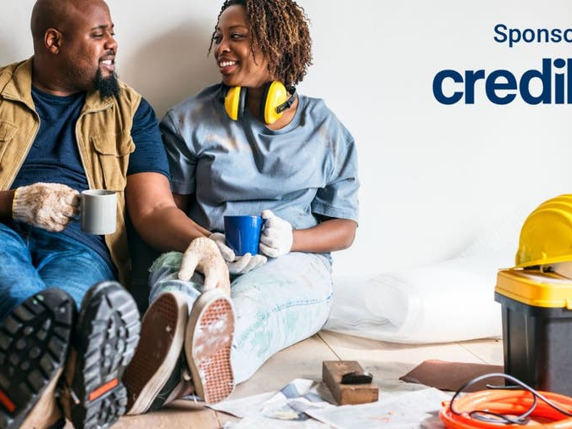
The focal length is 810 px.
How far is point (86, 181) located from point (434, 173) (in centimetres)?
125

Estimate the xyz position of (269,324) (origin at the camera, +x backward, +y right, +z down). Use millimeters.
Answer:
(-2058, -43, 281)

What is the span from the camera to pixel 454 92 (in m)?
2.86

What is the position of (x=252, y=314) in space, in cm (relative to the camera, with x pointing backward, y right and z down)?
(-200, -8, 25)

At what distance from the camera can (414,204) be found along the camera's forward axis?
113 inches

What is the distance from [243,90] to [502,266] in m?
1.04

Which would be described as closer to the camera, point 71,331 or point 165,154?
point 71,331

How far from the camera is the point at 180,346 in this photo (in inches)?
63.4

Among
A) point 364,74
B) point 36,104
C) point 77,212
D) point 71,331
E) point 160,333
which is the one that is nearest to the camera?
point 71,331

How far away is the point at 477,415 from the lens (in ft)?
5.51

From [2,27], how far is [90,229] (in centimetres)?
113

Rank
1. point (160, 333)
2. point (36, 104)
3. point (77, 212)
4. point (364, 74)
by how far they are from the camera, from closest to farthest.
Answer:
point (160, 333)
point (77, 212)
point (36, 104)
point (364, 74)

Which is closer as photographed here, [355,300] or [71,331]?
[71,331]

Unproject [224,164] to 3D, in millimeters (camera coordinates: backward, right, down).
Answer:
(-2426, -187, -152)

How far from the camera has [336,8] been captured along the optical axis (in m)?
2.74

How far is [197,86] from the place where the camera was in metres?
2.70

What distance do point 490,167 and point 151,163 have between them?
1.26 metres

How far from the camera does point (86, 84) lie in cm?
232

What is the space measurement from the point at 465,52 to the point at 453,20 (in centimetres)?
12

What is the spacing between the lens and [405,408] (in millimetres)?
1768

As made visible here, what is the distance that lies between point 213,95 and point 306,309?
29.7 inches

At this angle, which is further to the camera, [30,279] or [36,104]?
[36,104]

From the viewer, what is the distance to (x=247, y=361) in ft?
6.43
